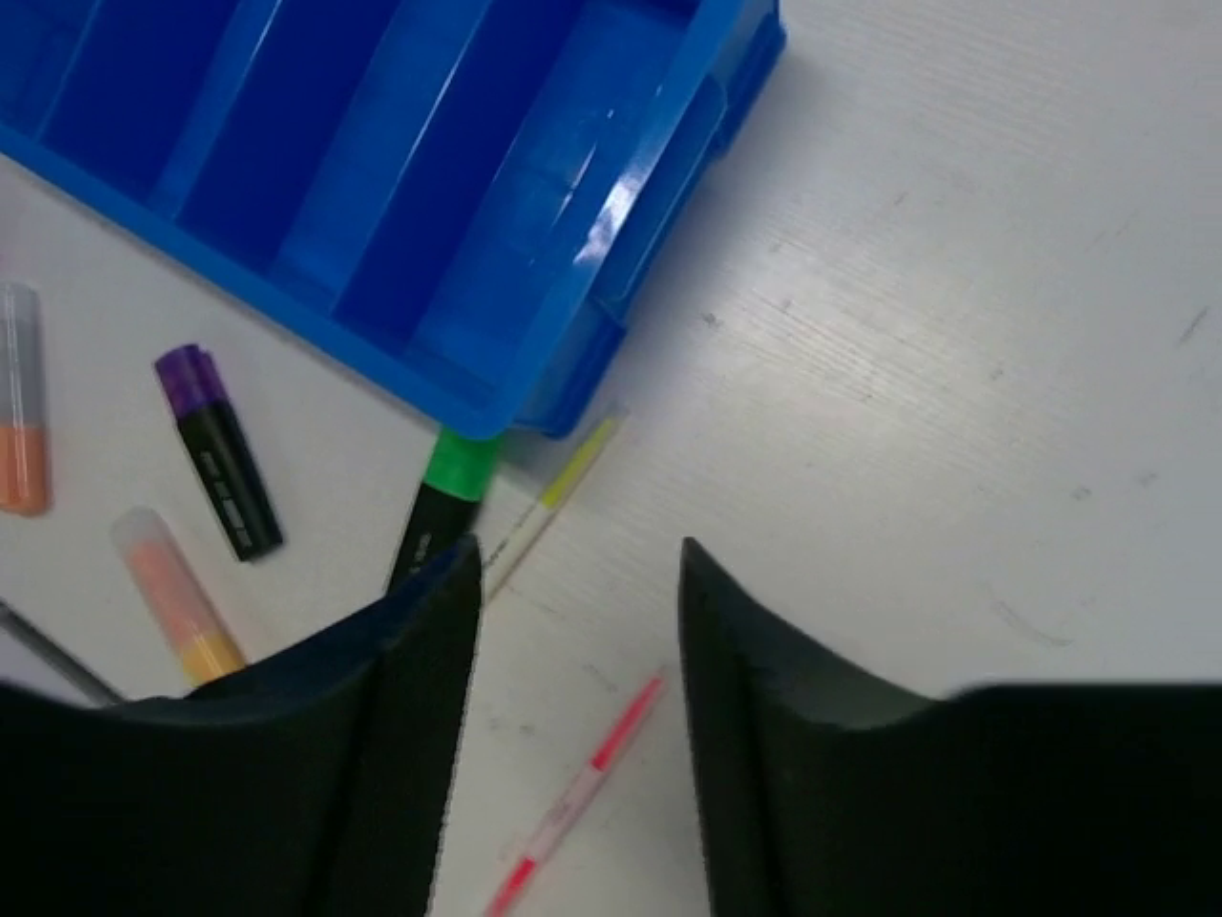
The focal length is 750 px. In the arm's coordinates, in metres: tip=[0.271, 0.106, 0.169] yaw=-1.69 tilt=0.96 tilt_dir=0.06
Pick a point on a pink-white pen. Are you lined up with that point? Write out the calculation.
Pink-white pen: pixel (579, 793)
Where the gripper would land if lowered straight down: (692, 530)
Error right in the image ≈ -0.047 m
Error up in the image ≈ -0.111 m
Image right, in the arm's axes = (cos(yaw), sin(yaw)) = (cos(-1.69), sin(-1.69)) = (-0.119, -0.993)
Image up, in the arm's axes = (-sin(yaw), cos(yaw)) = (0.993, -0.119)
Move = error right · image right + error up · image up = -0.047 · (-0.119, -0.993) + (-0.111) · (0.993, -0.119) = (-0.105, 0.060) m
Target = tip + move = (0.271, 0.106) + (-0.105, 0.060) = (0.166, 0.166) m
Distance to move = √((-0.105)² + 0.060²) = 0.121 m
Lined up (within 0.02 m)? 0.121 ≥ 0.02, so no
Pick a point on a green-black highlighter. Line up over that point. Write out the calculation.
Green-black highlighter: pixel (461, 469)
Where the gripper would land if lowered straight down: (692, 530)
Error right in the image ≈ -0.095 m
Error up in the image ≈ 0.024 m
Image right, in the arm's axes = (cos(yaw), sin(yaw)) = (cos(-1.69), sin(-1.69)) = (-0.119, -0.993)
Image up, in the arm's axes = (-sin(yaw), cos(yaw)) = (0.993, -0.119)
Move = error right · image right + error up · image up = -0.095 · (-0.119, -0.993) + 0.024 · (0.993, -0.119) = (0.035, 0.091) m
Target = tip + move = (0.271, 0.106) + (0.035, 0.091) = (0.306, 0.197) m
Distance to move = √(0.035² + 0.091²) = 0.097 m
Already lined up (within 0.02 m)? 0.097 ≥ 0.02, so no
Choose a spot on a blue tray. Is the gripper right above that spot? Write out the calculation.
Blue tray: pixel (440, 186)
Where the gripper would land if lowered straight down: (692, 530)
Error right in the image ≈ -0.092 m
Error up in the image ≈ 0.133 m
Image right, in the arm's axes = (cos(yaw), sin(yaw)) = (cos(-1.69), sin(-1.69)) = (-0.119, -0.993)
Image up, in the arm's axes = (-sin(yaw), cos(yaw)) = (0.993, -0.119)
Move = error right · image right + error up · image up = -0.092 · (-0.119, -0.993) + 0.133 · (0.993, -0.119) = (0.143, 0.076) m
Target = tip + move = (0.271, 0.106) + (0.143, 0.076) = (0.414, 0.182) m
Distance to move = √(0.143² + 0.076²) = 0.162 m
Lined up (within 0.02 m)? 0.162 ≥ 0.02, so no
